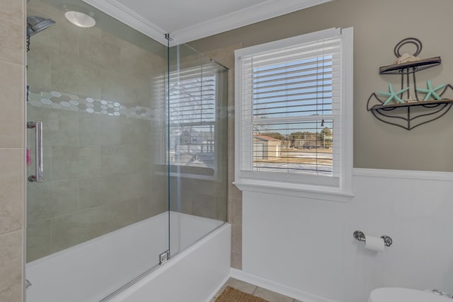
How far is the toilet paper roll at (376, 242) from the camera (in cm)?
151.2
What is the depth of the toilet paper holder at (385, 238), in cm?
159.5
